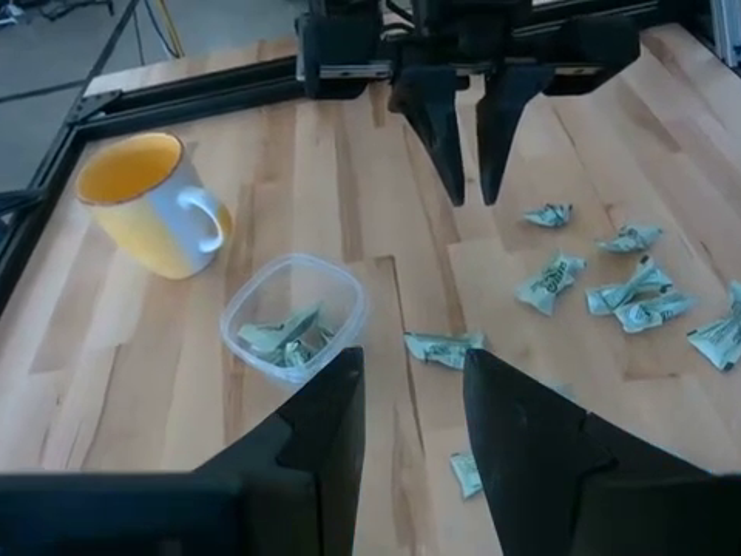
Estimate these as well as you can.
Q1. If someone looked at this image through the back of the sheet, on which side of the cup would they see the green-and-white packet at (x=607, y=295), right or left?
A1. left

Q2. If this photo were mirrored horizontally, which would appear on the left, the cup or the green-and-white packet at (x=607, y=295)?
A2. the green-and-white packet

